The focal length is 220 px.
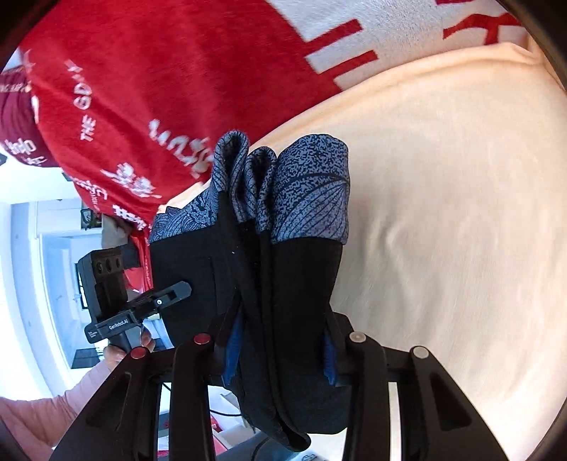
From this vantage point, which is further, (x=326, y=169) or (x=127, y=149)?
(x=127, y=149)

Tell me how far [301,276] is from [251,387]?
0.080 metres

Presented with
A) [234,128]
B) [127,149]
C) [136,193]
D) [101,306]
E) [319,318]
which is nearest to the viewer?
[319,318]

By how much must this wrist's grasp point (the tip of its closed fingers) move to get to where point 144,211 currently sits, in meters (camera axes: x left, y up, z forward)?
(0.571, 0.169, 0.678)

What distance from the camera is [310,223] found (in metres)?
0.101

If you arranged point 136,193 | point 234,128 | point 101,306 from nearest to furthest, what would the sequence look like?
1. point 101,306
2. point 234,128
3. point 136,193

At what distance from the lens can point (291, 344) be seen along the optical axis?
0.334 ft

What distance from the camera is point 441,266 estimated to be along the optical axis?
12.0cm

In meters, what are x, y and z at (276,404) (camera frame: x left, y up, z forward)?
(0.000, -0.096, 0.103)

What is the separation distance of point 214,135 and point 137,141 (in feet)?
0.668

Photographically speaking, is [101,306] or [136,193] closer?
[101,306]

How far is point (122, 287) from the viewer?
8.15 inches

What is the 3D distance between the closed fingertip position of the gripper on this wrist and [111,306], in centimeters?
19.6

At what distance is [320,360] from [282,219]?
0.073 m

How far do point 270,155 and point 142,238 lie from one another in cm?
150.6

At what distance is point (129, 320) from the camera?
175 mm

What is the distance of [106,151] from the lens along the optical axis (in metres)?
0.347

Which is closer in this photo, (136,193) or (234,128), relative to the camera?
(234,128)

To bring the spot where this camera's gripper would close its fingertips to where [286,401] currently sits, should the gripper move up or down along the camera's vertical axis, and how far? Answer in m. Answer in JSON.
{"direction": "down", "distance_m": 0.056}

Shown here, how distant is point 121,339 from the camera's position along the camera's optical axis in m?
0.180

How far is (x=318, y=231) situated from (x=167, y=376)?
0.091m

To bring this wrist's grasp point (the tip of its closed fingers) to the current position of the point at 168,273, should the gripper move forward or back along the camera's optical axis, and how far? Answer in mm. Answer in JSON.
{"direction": "forward", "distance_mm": 65}

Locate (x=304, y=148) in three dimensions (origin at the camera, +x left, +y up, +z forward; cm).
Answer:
(-1.4, 4.8, 10.3)

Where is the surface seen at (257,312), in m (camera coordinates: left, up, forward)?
(0.011, -0.037, 0.112)

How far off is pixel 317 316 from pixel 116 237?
5.538 ft

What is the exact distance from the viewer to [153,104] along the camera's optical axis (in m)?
0.190

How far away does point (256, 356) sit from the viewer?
111 millimetres
